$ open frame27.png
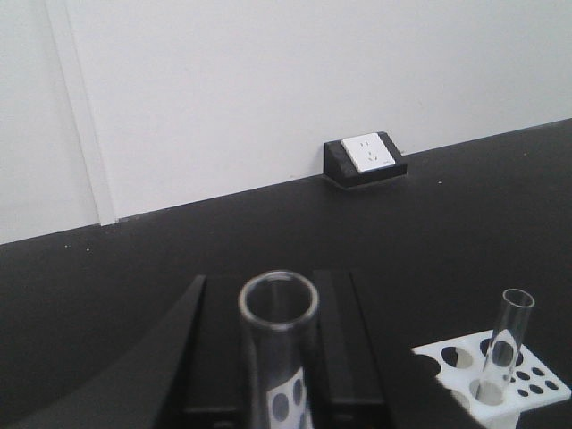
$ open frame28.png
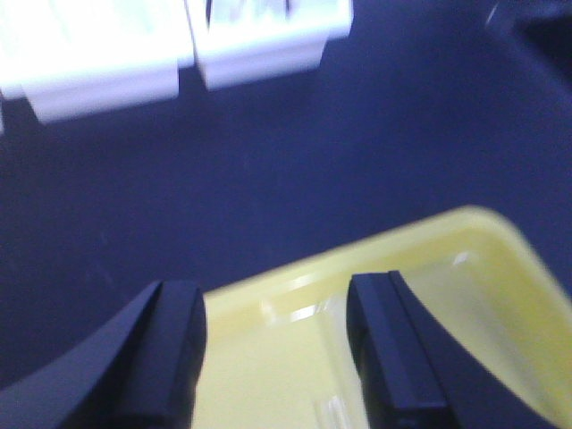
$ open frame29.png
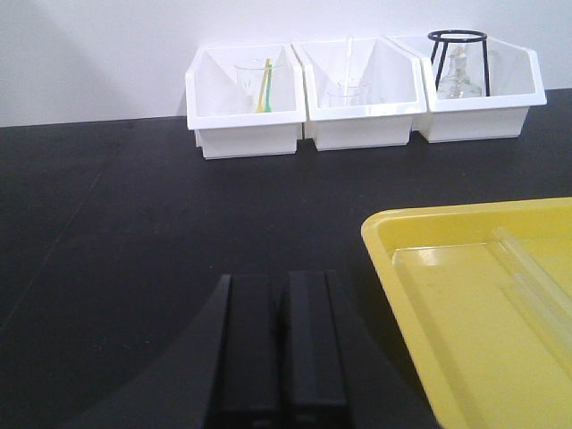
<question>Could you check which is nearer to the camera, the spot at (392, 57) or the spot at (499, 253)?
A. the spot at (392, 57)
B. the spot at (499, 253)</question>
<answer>B</answer>
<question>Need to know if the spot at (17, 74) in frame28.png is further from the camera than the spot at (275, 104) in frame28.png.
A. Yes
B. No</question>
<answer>B</answer>
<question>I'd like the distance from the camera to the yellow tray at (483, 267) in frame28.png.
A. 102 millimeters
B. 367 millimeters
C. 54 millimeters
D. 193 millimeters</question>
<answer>B</answer>
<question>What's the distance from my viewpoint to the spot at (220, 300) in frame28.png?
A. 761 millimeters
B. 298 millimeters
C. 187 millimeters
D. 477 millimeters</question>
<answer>B</answer>
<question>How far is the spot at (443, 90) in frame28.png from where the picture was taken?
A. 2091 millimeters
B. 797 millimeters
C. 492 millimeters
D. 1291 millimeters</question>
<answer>C</answer>
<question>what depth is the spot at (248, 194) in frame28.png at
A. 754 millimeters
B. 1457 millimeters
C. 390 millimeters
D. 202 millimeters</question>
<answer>C</answer>
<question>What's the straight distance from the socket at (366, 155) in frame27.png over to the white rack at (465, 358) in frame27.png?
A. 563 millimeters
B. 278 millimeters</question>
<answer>A</answer>
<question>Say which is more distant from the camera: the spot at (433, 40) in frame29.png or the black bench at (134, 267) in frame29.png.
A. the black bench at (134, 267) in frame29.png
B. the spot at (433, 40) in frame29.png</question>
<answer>B</answer>
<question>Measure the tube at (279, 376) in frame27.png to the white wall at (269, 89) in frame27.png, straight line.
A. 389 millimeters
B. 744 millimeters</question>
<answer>B</answer>
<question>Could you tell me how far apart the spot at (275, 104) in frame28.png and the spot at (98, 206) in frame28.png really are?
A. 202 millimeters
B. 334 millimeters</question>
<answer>A</answer>
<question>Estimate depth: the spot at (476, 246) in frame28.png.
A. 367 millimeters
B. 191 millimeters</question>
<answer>A</answer>
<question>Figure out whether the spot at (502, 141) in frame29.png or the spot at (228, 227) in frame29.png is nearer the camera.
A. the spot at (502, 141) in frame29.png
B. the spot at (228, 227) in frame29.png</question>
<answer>B</answer>
